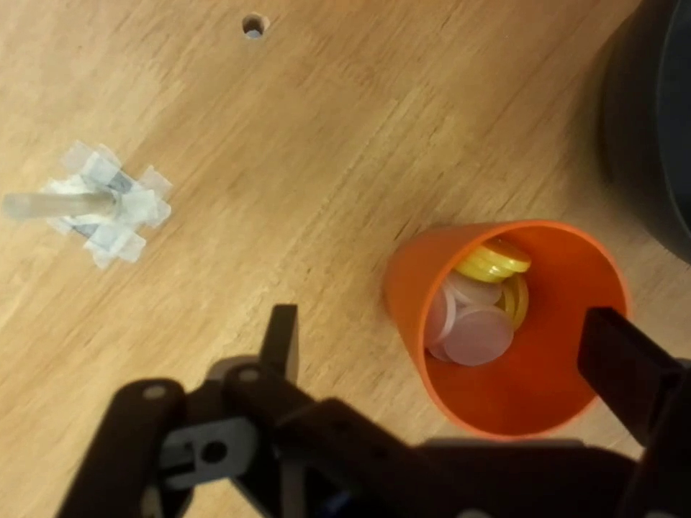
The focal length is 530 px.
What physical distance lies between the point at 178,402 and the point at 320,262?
0.490 feet

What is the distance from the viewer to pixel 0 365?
0.231m

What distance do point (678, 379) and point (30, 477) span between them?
26.3cm

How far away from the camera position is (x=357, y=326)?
0.258 m

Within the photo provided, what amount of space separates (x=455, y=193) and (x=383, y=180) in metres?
0.037

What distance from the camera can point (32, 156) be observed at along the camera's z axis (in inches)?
8.63

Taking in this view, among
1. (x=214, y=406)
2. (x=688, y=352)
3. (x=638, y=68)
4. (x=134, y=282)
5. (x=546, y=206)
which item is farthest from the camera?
(x=688, y=352)

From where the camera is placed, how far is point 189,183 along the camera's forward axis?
0.763ft

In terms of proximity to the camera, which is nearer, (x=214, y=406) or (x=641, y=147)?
(x=214, y=406)

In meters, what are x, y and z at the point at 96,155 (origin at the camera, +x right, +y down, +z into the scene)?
(-0.106, -0.044, 0.223)

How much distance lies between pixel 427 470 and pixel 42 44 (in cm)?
22.5

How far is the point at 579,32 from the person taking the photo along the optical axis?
253 mm

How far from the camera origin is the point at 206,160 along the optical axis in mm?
232

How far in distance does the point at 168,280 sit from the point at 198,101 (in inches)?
3.17

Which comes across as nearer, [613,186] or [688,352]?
[613,186]

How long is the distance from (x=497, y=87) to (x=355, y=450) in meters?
0.212

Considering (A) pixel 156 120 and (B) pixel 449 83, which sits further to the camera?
(B) pixel 449 83

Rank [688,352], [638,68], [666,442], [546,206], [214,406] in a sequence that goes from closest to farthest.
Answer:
1. [666,442]
2. [214,406]
3. [638,68]
4. [546,206]
5. [688,352]

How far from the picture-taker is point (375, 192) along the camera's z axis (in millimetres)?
248

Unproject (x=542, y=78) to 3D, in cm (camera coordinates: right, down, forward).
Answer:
(9.4, -8.6, 25.3)

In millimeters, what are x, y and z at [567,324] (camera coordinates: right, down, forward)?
(85, 25, 204)

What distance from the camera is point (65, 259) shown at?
0.229 meters

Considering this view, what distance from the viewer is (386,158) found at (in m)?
0.247
